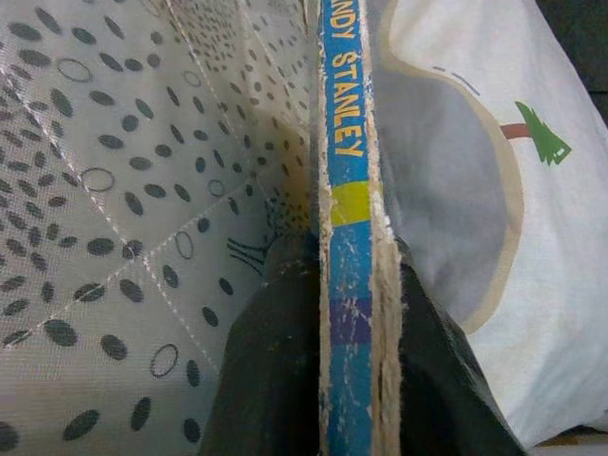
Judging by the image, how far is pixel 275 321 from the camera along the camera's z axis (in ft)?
0.204

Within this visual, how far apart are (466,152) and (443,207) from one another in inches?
1.25

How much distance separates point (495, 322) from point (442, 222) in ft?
0.172

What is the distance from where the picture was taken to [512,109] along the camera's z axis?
201 mm

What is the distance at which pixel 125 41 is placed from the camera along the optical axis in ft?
0.428

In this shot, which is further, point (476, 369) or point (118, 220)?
point (118, 220)

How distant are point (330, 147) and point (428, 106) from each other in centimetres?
16.8

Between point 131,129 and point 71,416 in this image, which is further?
point 131,129

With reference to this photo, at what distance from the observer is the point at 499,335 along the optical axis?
17.4cm

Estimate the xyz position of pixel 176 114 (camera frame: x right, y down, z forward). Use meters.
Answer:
(-0.047, -0.042, 0.139)

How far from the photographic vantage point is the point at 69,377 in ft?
0.285

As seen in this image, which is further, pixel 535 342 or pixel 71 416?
pixel 535 342

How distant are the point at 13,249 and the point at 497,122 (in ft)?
0.684

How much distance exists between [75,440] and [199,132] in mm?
104

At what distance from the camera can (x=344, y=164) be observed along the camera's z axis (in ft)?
0.225

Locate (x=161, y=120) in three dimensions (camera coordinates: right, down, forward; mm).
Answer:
(-50, -38, 132)

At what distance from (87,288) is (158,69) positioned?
84 mm

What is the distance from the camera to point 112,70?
4.82 inches

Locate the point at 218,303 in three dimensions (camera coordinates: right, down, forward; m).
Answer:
(-0.030, 0.025, 0.128)

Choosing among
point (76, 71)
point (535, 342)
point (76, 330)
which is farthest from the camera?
point (535, 342)

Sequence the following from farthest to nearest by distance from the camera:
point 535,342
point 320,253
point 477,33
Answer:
point 477,33
point 535,342
point 320,253

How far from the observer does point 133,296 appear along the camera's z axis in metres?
0.105

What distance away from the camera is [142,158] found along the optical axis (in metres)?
0.121
